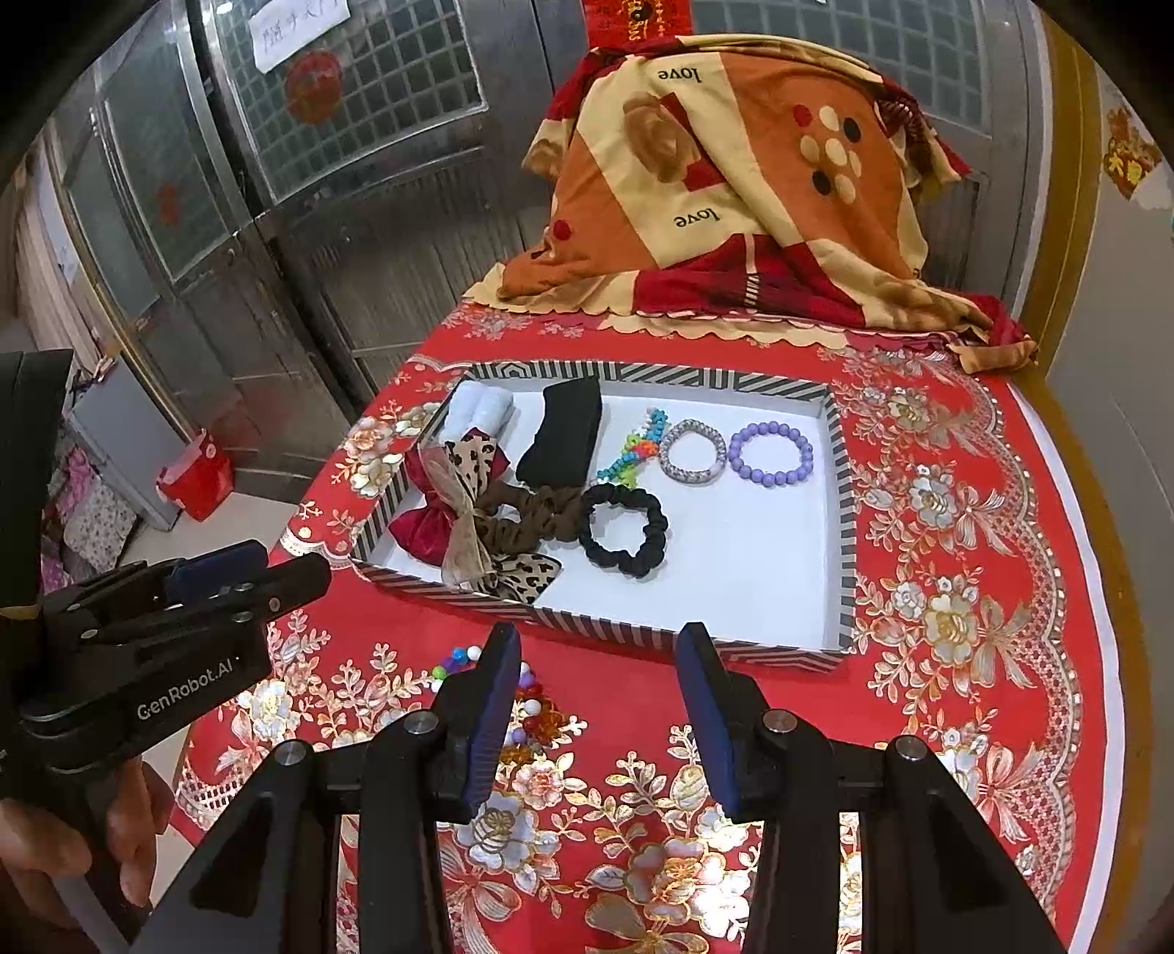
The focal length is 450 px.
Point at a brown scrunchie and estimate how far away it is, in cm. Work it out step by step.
Position in the image: (548, 511)
Opposite edges: (475, 517), (579, 517)
Span in the image = 579 - 475 = 104 px
Physical span ≈ 7.0 cm
Distance from the camera = focal length * physical span / span in the image = 450 * 7.0 / 104 = 30.3 cm
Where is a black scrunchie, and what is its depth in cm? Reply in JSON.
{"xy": [650, 555], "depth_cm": 28.4}
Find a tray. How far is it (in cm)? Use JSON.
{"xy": [760, 564], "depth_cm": 27.9}
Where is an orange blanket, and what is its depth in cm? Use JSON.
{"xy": [743, 177], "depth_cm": 41.7}
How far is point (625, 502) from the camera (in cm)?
31.5
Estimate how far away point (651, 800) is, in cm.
20.7
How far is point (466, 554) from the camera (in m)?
0.267
